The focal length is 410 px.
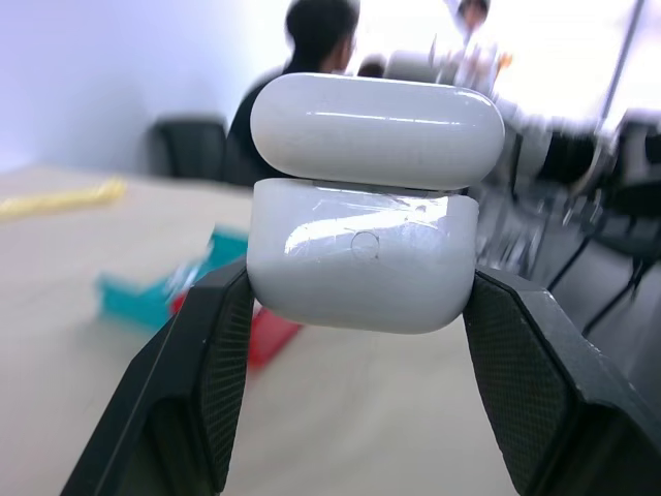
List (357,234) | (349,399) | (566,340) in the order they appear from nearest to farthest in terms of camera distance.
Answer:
(566,340)
(357,234)
(349,399)

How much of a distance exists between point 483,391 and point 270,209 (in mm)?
60

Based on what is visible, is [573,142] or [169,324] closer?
[169,324]

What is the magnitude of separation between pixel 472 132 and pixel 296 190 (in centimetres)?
3.9

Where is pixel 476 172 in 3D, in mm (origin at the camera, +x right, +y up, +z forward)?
(31, 16, 85)

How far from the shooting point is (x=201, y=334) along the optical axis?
0.066 m

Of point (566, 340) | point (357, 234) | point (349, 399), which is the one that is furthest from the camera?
point (349, 399)

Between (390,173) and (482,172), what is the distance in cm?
1.9

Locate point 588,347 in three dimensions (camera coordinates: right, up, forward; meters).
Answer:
(0.040, -0.015, 0.062)

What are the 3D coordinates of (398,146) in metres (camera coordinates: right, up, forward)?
(0.014, 0.021, 0.082)

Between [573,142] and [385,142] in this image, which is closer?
[385,142]

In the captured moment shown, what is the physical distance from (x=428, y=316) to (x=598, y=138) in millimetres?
345

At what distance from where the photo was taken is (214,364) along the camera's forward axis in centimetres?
6.6

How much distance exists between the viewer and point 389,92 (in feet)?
0.275

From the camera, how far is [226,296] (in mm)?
78

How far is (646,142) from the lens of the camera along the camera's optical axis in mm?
328

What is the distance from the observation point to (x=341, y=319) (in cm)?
9.1

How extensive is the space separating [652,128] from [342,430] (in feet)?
1.121

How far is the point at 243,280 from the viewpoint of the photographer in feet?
0.292

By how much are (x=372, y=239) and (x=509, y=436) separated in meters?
0.045

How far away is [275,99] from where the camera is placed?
0.276 ft

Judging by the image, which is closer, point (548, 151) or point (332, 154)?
point (332, 154)

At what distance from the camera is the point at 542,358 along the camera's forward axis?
0.205 ft
